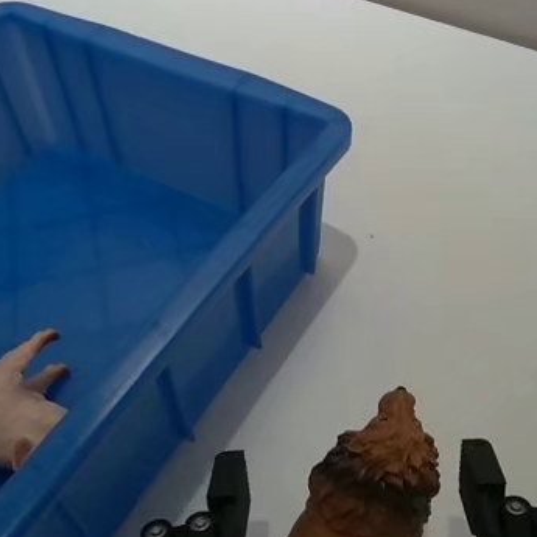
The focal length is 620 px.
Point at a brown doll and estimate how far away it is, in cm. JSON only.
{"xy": [375, 484], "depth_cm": 15.2}
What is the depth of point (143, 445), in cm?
19.3
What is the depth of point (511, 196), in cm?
32.2
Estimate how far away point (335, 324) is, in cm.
26.4
